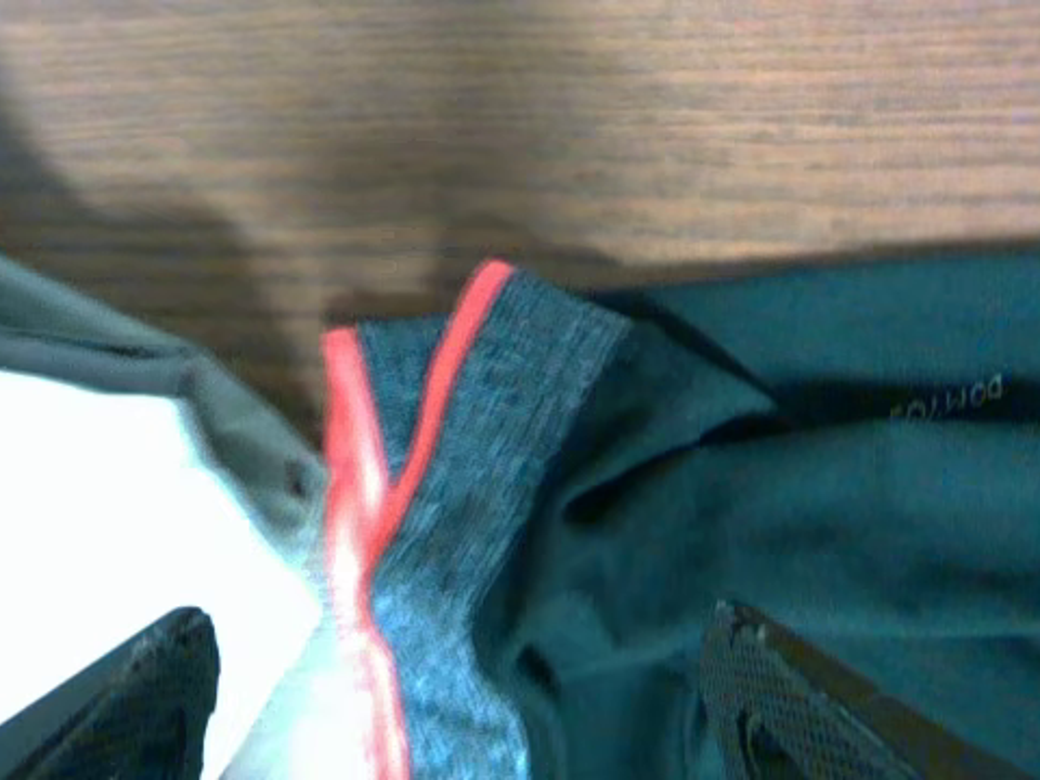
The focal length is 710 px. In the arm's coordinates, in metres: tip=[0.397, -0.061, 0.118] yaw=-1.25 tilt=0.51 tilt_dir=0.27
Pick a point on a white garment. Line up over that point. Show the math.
White garment: pixel (3, 510)
Spot straight below the gripper: (448, 541)
Gap right in the image ~ -0.077 m
Gap up in the image ~ 0.014 m
Image right, in the arm's axes = (cos(yaw), sin(yaw)) = (cos(-1.25), sin(-1.25)) = (0.315, -0.949)
Image up, in the arm's axes = (-sin(yaw), cos(yaw)) = (0.949, 0.315)
Move = gap right * image right + gap up * image up = -0.077 * (0.315, -0.949) + 0.014 * (0.949, 0.315) = (-0.011, 0.077) m
New position = tip + move = (0.397, -0.061) + (-0.011, 0.077) = (0.386, 0.016) m
Distance to move = sqrt((-0.011)**2 + 0.077**2) = 0.078 m
Lined up to begin with (within 0.02 m)? 0.078 >= 0.02, so no
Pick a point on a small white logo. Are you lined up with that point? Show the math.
Small white logo: pixel (930, 408)
Spot straight below the gripper: (448, 541)
Gap right in the image ~ 0.148 m
Gap up in the image ~ 0.035 m
Image right, in the arm's axes = (cos(yaw), sin(yaw)) = (cos(-1.25), sin(-1.25)) = (0.315, -0.949)
Image up, in the arm's axes = (-sin(yaw), cos(yaw)) = (0.949, 0.315)
Move = gap right * image right + gap up * image up = 0.148 * (0.315, -0.949) + 0.035 * (0.949, 0.315) = (0.080, -0.129) m
New position = tip + move = (0.397, -0.061) + (0.080, -0.129) = (0.477, -0.190) m
Distance to move = sqrt(0.080**2 + (-0.129)**2) = 0.152 m
Lined up (within 0.02 m)? 0.152 >= 0.02, so no
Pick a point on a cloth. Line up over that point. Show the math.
Cloth: pixel (835, 445)
Spot straight below the gripper: (448, 541)
Gap right in the image ~ 0.106 m
Gap up in the image ~ 0.024 m
Image right, in the arm's axes = (cos(yaw), sin(yaw)) = (cos(-1.25), sin(-1.25)) = (0.315, -0.949)
Image up, in the arm's axes = (-sin(yaw), cos(yaw)) = (0.949, 0.315)
Move = gap right * image right + gap up * image up = 0.106 * (0.315, -0.949) + 0.024 * (0.949, 0.315) = (0.056, -0.093) m
New position = tip + move = (0.397, -0.061) + (0.056, -0.093) = (0.453, -0.154) m
Distance to move = sqrt(0.056**2 + (-0.093)**2) = 0.109 m
Lined up to begin with (within 0.02 m)? 0.109 >= 0.02, so no
